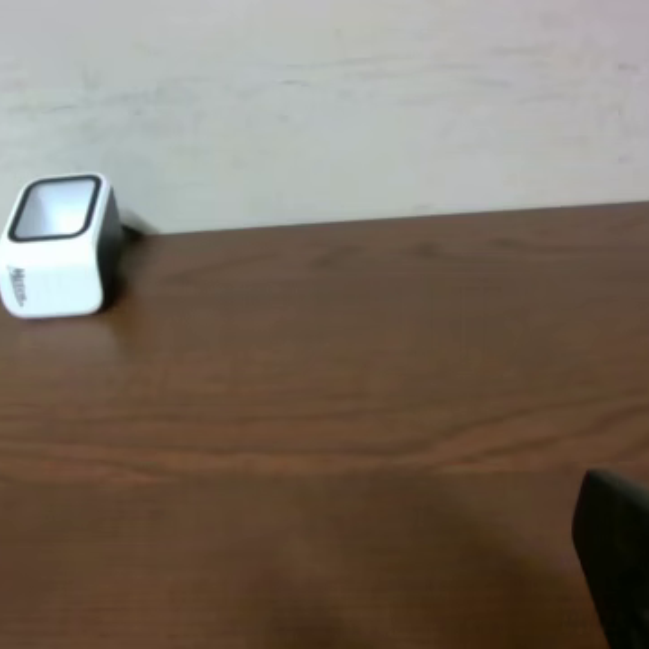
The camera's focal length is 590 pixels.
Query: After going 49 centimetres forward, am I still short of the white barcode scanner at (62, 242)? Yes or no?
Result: no
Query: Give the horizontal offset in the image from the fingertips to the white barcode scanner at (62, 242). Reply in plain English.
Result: Lining my fingers up with the white barcode scanner at (62, 242) takes a sideways move of 16.7 centimetres to the left.
